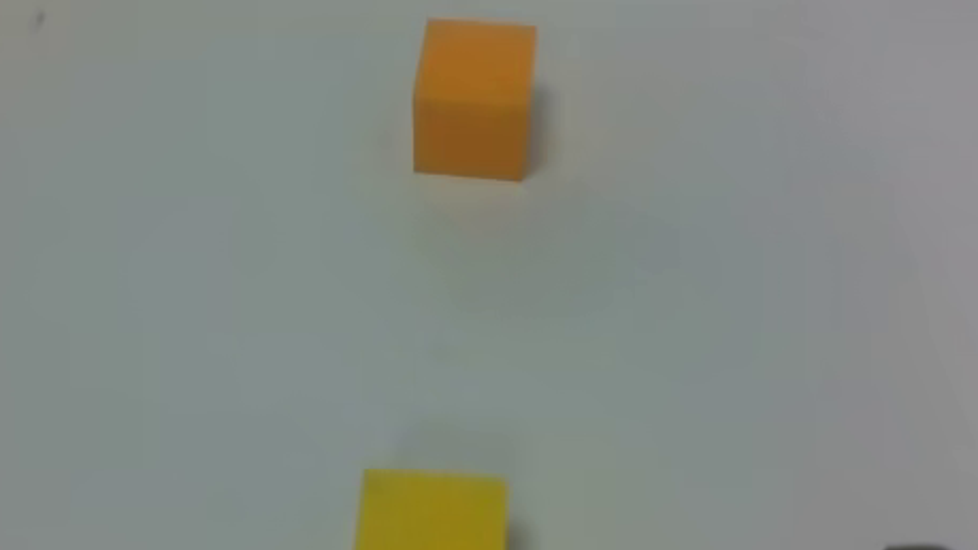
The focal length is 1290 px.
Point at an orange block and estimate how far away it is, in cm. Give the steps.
Position in the image: (474, 86)
Opposite edges: (467, 174), (479, 21)
Apparent size = √((479 - 467)² + (174 - 21)²) = 153 px
Physical size ≈ 4.5 cm
Distance = focal length · physical size / apparent size = 1290 · 4.5 / 153 = 37.9 cm
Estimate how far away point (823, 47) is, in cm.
42.9
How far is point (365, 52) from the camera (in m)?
0.431
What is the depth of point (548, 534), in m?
0.324
